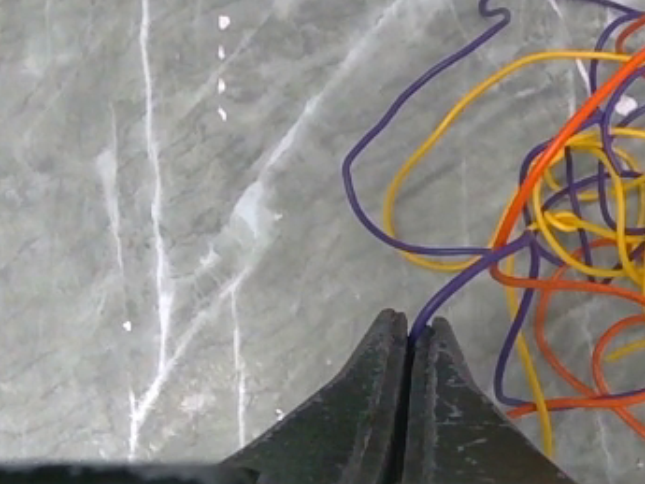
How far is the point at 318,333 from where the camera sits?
9.30 inches

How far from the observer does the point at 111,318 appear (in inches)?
9.41

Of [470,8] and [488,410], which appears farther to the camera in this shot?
[470,8]

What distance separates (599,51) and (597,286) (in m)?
0.08

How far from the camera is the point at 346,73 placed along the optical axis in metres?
0.25

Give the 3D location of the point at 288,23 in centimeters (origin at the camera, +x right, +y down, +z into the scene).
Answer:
(-0.9, -6.8, 25.4)

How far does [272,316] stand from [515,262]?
0.07m

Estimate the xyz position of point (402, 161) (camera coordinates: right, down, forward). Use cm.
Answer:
(2.5, -2.4, 24.5)

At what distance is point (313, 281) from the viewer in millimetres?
239

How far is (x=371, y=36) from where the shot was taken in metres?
0.25

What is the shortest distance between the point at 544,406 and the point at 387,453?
15.6 centimetres

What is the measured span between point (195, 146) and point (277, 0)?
0.173 feet

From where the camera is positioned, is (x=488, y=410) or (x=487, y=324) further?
(x=487, y=324)

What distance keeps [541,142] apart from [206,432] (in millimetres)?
131

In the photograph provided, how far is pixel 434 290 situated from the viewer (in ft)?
0.78

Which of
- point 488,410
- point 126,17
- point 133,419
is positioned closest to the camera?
point 488,410

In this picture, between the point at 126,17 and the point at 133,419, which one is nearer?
the point at 133,419

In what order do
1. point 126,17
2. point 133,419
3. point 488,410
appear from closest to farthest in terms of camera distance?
point 488,410 < point 133,419 < point 126,17

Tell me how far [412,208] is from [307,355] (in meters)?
0.05

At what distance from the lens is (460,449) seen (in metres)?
0.08

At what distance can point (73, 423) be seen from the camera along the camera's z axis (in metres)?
0.23

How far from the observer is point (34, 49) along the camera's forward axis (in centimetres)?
25.4

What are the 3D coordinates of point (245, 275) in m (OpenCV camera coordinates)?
(-0.021, 0.010, 0.240)
